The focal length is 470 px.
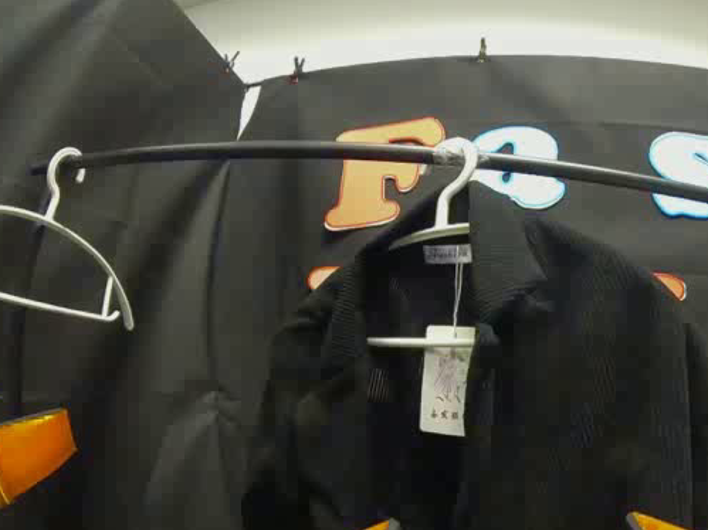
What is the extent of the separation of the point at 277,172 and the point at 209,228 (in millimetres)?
252

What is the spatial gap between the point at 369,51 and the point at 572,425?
5.224ft

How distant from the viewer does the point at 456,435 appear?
1.073ft

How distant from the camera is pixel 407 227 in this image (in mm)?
383

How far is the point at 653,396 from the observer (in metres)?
0.183

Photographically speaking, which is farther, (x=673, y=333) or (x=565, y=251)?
(x=565, y=251)

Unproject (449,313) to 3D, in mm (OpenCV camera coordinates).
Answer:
(75, 44, 350)

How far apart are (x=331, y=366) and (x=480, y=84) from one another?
40.32 inches

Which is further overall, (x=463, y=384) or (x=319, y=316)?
(x=319, y=316)

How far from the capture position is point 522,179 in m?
0.947

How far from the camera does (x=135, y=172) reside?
37.47 inches

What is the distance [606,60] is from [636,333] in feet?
3.741

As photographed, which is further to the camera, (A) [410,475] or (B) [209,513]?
(B) [209,513]

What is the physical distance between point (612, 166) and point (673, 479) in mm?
897

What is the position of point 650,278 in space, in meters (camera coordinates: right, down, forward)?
(0.165, 0.006, 0.214)

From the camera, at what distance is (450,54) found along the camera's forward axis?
4.023ft

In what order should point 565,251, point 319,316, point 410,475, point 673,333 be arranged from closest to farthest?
point 673,333, point 565,251, point 410,475, point 319,316

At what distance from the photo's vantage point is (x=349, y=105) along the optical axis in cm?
121.6

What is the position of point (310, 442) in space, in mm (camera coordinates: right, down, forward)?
(-43, 156, 336)

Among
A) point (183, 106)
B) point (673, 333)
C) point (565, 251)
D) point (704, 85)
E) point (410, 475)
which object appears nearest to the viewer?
point (673, 333)

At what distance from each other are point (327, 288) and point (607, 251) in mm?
256

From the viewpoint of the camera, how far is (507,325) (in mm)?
249

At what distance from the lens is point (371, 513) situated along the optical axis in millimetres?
298
